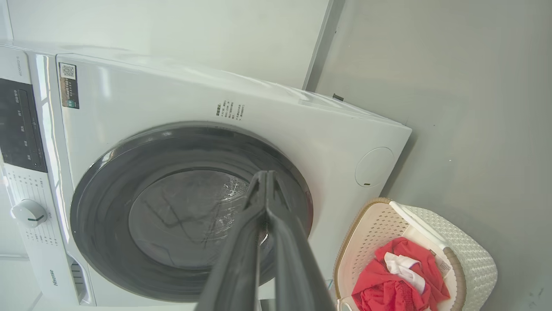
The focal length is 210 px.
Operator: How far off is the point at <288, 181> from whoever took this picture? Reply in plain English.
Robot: Seen from the camera, the point at <288, 181> lies at a depth of 434 mm.
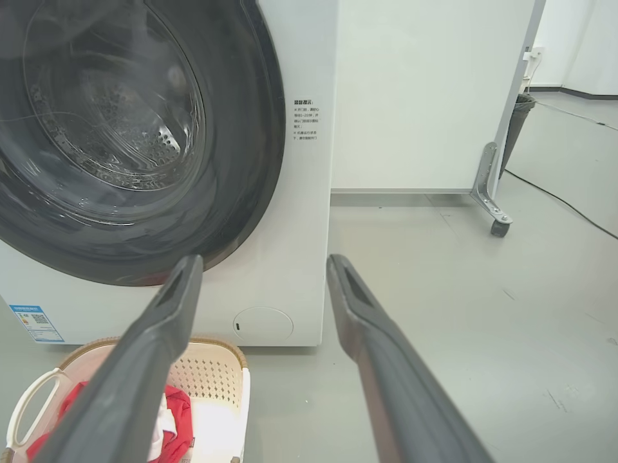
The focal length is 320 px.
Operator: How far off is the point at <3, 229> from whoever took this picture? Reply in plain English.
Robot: Seen from the camera, the point at <3, 229> lies at a depth of 419 mm.
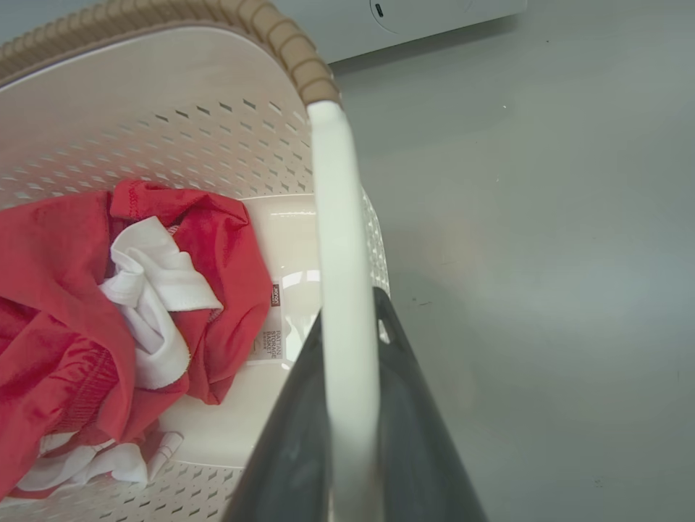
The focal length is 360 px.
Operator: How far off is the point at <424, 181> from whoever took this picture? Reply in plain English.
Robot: Seen from the camera, the point at <424, 181> lies at a depth of 287 mm.
